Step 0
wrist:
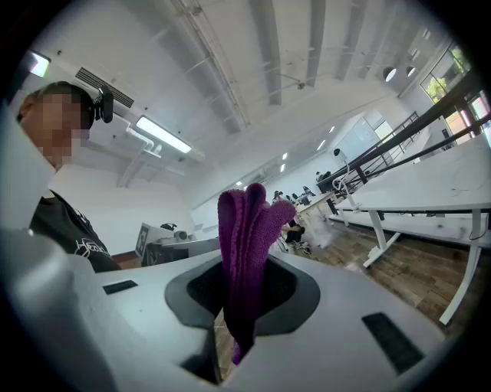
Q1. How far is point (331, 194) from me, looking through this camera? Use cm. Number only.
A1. 205

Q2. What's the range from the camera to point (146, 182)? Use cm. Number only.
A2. 268

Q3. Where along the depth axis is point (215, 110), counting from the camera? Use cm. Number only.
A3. 244

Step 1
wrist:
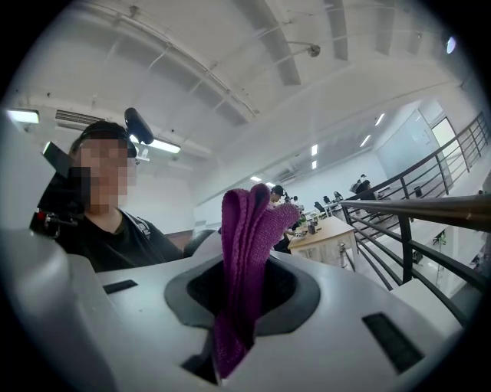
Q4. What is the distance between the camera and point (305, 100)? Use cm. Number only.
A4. 204

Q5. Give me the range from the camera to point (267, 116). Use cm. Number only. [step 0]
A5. 334

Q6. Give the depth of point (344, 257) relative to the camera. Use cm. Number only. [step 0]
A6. 127

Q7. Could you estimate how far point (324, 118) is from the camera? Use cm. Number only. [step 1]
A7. 189

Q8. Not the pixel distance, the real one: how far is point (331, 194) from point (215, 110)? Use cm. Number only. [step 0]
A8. 325

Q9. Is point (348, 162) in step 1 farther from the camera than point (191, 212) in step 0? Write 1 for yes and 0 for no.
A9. 1

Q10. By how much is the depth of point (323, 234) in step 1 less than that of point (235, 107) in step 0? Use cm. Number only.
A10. 116

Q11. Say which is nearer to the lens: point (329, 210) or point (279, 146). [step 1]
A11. point (279, 146)

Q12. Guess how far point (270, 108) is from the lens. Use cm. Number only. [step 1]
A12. 248

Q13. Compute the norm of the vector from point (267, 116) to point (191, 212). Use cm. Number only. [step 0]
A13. 418

